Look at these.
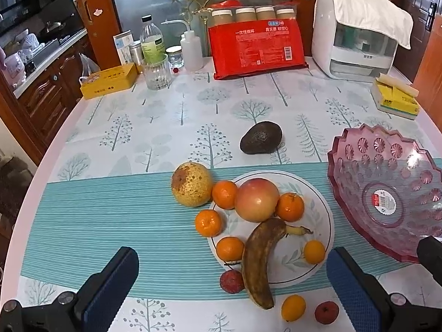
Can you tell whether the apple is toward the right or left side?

right

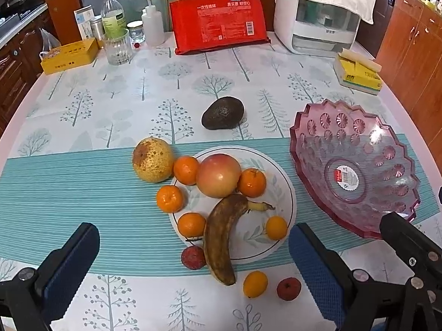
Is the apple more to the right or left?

right

